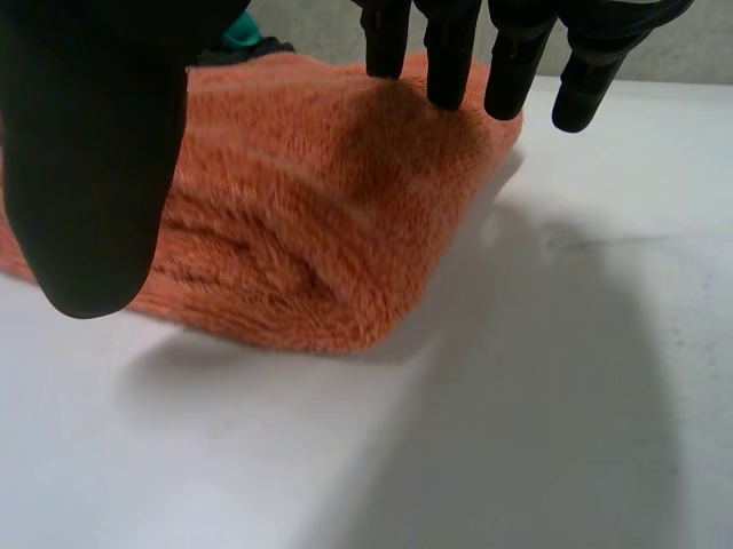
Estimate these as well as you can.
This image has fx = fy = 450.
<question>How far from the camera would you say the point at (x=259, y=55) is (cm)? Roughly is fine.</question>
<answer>58cm</answer>
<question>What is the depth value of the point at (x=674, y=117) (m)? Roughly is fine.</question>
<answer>0.35m</answer>
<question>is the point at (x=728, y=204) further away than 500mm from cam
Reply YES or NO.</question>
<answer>NO</answer>
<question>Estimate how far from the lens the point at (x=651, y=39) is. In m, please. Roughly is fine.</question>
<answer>0.53m</answer>
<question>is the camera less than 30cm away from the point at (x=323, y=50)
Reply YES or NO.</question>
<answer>NO</answer>
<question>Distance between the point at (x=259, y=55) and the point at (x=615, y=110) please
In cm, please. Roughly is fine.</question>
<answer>42cm</answer>
